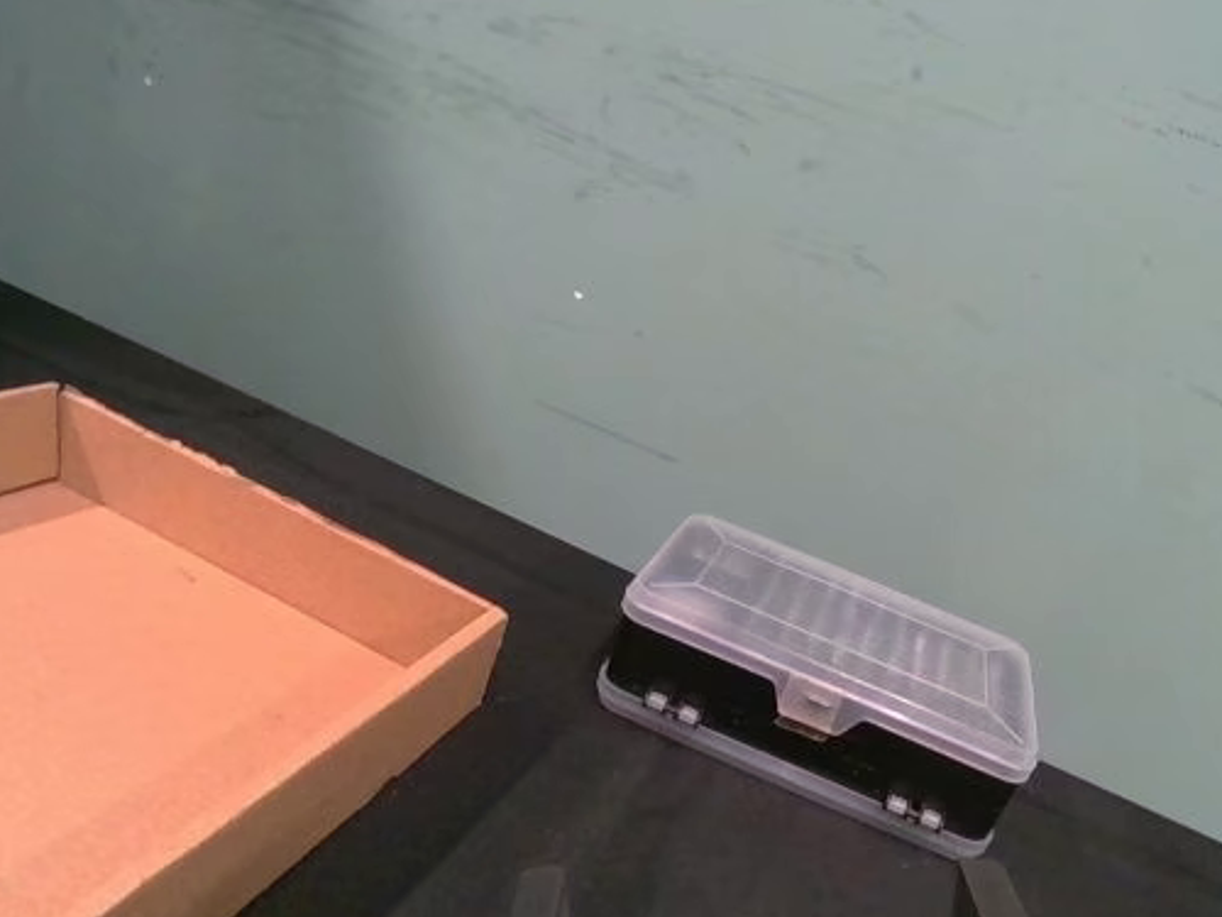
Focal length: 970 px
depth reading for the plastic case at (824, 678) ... 338 mm
